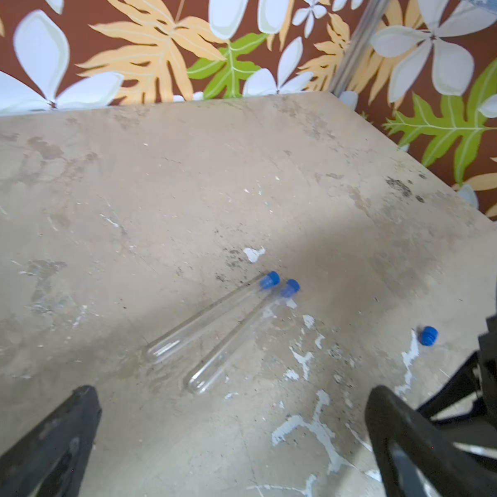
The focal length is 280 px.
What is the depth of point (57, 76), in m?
0.413
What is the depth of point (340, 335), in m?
0.315
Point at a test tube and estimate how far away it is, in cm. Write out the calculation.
Location: (192, 326)
Edge pixels: (148, 357), (278, 274)
Span in pixels = sqrt((278 - 148)**2 + (357 - 274)**2) = 154 px
Actual span ~ 15.8 cm
Depth = focal length * actual span / span in pixels = 280 * 15.8 / 154 = 28.7 cm
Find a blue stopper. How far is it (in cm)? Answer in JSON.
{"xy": [430, 334], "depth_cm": 33.5}
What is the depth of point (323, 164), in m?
0.527
